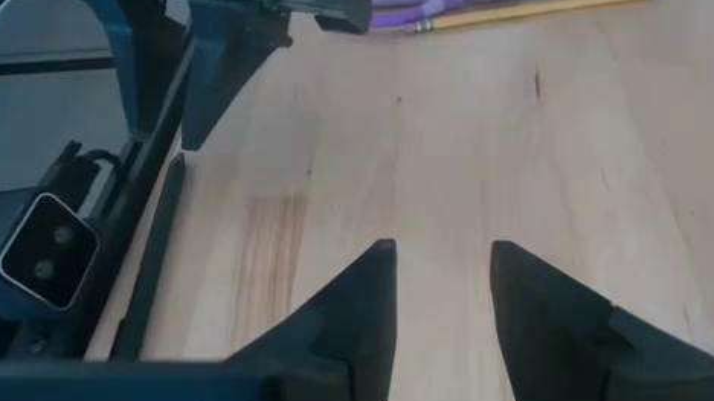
The point at (514,23) farther than the point at (403,255) by (millimetres)? No need to be exact. Answer in JSON.

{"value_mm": 100}

Does the pencil @ (560,6) or the point at (197,118) sit farther from the camera? Answer in JSON.

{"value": "pencil @ (560,6)"}

how far apart the pencil @ (560,6) and the point at (514,23)
(in millimetres) No need to be exact. Answer in JSON.

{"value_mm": 37}

Need depth of the point at (508,345) from the camera. (in millimetres) No need to be exact. Answer in JSON.

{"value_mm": 91}

As seen in the photo, which lies farther from the camera: the point at (69,343) or the point at (49,104)? Answer in JSON.

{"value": "point at (49,104)"}

distance from camera to the point at (8,194) (millimetres)? No need to be exact. Answer in JSON.

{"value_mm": 221}

Estimate the true distance between the point at (403,255) and the point at (69,343). (in millimetres) No need to be exact. Answer in JSON.

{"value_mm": 153}

